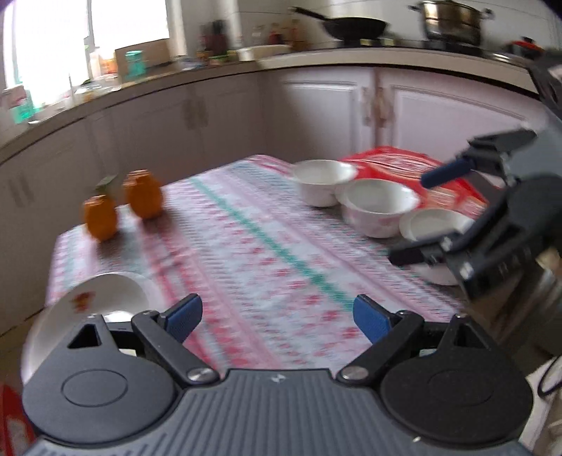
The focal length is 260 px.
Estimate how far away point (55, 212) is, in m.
0.782
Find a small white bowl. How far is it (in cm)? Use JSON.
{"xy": [328, 173], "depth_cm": 46.4}
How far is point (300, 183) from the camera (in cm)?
39.5
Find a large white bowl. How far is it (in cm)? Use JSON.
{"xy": [119, 295], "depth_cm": 26.6}
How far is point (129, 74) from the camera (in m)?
1.030
